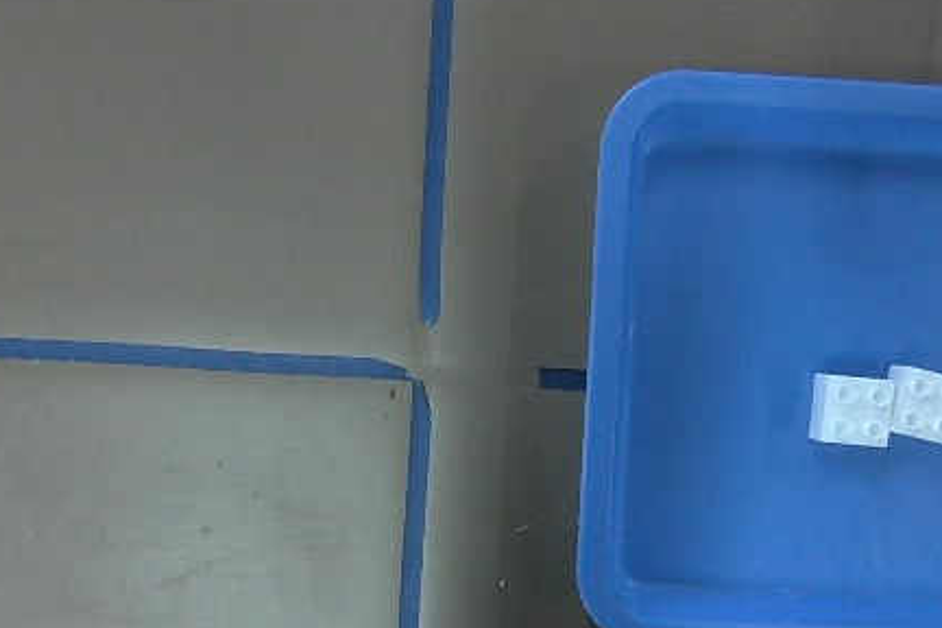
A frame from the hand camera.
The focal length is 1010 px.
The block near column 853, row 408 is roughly 0.037 metres across.
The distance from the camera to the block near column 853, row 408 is 0.478 metres.
